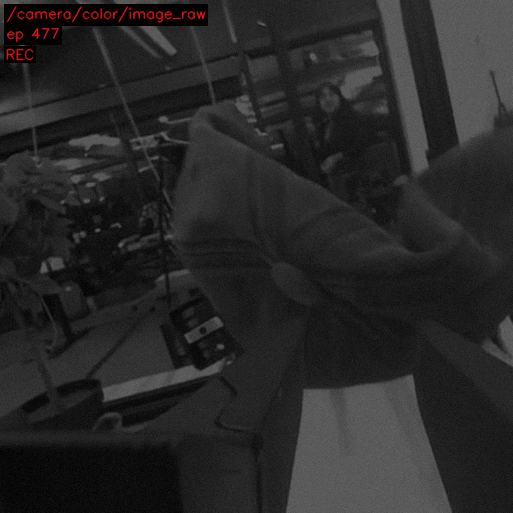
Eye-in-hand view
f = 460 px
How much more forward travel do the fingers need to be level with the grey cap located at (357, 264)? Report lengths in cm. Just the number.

4.2

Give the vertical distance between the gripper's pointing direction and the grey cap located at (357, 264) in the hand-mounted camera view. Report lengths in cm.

up 0.4

